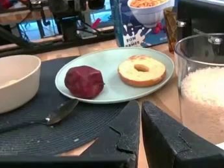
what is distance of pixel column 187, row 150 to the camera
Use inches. 2.3 inches.
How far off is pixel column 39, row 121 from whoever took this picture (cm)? 34.7 centimetres.
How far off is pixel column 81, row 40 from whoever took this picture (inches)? 28.5 inches.
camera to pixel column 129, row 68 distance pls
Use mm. 418 millimetres.
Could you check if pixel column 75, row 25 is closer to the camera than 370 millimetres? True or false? False.
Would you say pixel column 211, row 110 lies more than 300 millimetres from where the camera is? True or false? False.
